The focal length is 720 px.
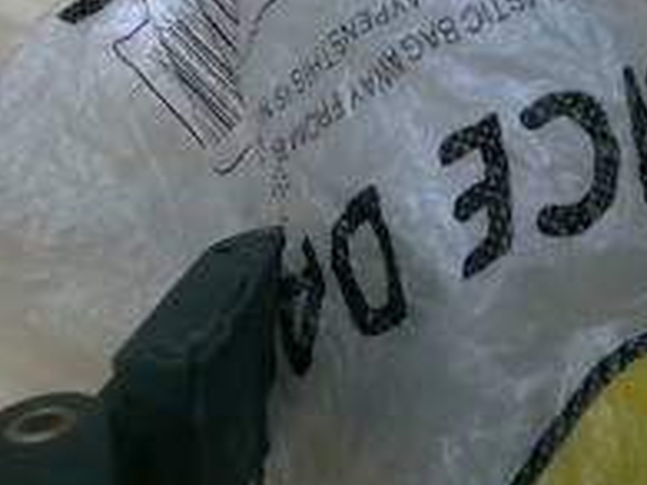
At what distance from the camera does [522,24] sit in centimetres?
7.2

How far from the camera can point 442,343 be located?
7.2 cm

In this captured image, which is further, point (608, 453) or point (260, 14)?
point (260, 14)

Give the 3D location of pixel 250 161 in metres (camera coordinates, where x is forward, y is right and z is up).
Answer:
(0.107, -0.010, 0.012)

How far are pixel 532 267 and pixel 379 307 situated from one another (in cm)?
1.7

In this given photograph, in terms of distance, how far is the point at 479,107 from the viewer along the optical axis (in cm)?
7.2

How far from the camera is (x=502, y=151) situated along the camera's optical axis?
71 mm

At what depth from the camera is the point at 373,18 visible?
7.9 centimetres

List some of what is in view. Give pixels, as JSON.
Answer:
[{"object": "crumpled clear plastic bag", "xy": [462, 164]}]

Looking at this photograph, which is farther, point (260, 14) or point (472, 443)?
point (260, 14)

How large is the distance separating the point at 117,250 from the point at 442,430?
5.8 centimetres

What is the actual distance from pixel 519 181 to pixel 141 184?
0.062m

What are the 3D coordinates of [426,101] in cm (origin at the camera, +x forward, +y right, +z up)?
(7.5, 1.1, 1.5)

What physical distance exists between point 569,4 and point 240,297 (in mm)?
47

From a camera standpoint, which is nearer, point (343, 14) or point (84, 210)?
point (343, 14)

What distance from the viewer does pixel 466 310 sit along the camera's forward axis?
71 millimetres

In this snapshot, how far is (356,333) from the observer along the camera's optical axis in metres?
0.078

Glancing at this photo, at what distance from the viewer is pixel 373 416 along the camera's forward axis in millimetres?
76
